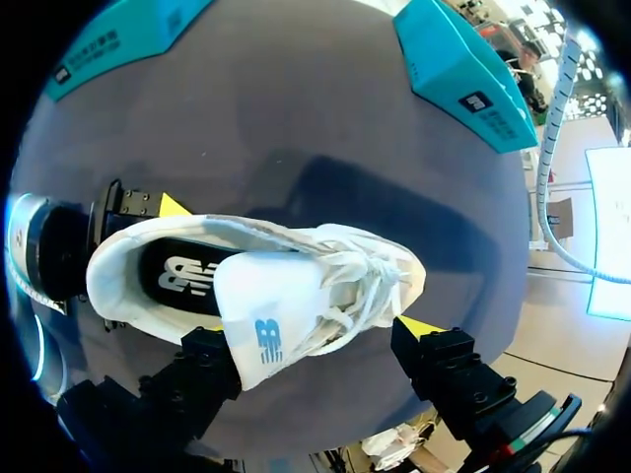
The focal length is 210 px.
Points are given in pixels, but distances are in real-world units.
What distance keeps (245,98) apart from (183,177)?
11.3cm

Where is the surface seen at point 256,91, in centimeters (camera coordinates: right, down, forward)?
(-8.5, -17.7, 18.4)

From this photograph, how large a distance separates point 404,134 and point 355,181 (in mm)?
121

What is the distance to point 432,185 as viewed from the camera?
0.913ft

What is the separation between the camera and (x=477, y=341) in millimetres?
362

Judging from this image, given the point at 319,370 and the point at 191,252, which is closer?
the point at 191,252

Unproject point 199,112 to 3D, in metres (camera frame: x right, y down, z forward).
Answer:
(-0.144, -0.144, 0.163)

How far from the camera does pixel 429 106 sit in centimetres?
28.1

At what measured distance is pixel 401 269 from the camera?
0.585 ft

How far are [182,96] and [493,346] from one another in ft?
2.805

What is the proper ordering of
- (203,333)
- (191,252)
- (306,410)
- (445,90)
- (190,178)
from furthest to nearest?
(445,90)
(306,410)
(190,178)
(191,252)
(203,333)

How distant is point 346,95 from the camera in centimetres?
22.5

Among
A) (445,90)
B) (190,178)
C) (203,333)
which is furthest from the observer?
(445,90)

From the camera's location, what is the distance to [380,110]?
24.3 cm

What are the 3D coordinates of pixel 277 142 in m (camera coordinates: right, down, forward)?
(-0.055, -0.106, 0.198)

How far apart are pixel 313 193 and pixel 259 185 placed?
56 mm

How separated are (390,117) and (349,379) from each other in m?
0.371

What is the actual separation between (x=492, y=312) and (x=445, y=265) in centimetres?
28.2

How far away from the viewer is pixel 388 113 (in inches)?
9.79

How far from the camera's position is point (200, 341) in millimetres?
67

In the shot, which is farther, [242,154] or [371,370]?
[371,370]

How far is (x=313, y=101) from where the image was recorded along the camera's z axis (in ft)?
0.686
